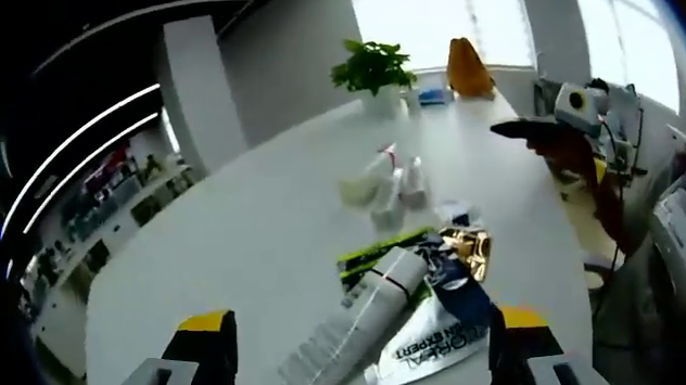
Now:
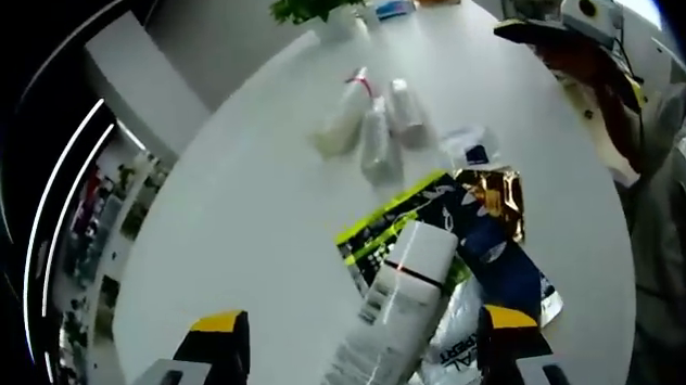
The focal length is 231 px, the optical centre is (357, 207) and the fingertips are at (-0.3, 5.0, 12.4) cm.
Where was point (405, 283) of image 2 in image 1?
[384, 285]
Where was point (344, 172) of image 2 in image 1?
[357, 218]
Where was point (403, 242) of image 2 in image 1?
[388, 259]
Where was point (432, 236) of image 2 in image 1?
[413, 260]
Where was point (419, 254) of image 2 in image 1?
[401, 269]
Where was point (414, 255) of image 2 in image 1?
[397, 269]
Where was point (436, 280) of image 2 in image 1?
[407, 290]
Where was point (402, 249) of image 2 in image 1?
[389, 264]
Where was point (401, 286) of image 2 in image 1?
[380, 287]
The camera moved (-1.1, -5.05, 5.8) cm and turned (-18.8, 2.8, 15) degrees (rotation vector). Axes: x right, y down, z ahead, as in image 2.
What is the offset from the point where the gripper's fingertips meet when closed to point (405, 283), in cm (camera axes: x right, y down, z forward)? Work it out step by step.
Match in image 1: (384, 285)
Lens distortion: small
Corrected for the turn = (384, 285) rotated by (18.8, -2.8, -15) degrees = (380, 199)
Parallax in y = 199 - 283 = -84 px
Pixels from centre = 199 - 207 = -8 px
Depth = (focal length * move down - pixels from centre * move ahead) / parallax = (231 * (-5.05) - (-8) * 5.8) / (-84) = (-1166.55 - (-46.4)) / (-84) = -1120.15 / (-84) = 13.3 cm
Right of the camera ≈ 2.9 cm
Down from the camera ≈ 4.6 cm
Offset = (right, down, depth) - fingertips = (2.9, 4.6, 13.3) - (-0.3, 5.0, 12.4) = (3.2, -0.4, 0.9) cm
Between the fingers? maybe
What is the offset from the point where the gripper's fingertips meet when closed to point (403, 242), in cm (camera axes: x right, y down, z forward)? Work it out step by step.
Match in image 1: (388, 259)
Lens distortion: small
Corrected for the turn = (388, 259) rotated by (18.8, -2.8, -15) degrees = (379, 175)
Parallax in y = 175 - 242 = -67 px
Pixels from centre = 175 - 207 = -32 px
Depth = (focal length * move down - pixels from centre * move ahead) / parallax = (231 * (-5.05) - (-32) * 5.8) / (-67) = (-1166.55 - (-185.6)) / (-67) = -980.95 / (-67) = 14.6 cm
Right of the camera = (x - centre x) * depth / focal length = (403 - 357) * 14.6 / 231 = 2.9 cm
Down from the camera = (y - centre y) * depth / focal length = (242 - 207) * 14.6 / 231 = 2.2 cm
Offset = (right, down, depth) - fingertips = (2.9, 2.2, 14.6) - (-0.3, 5.0, 12.4) = (3.2, -2.8, 2.2) cm
Between the fingers? no
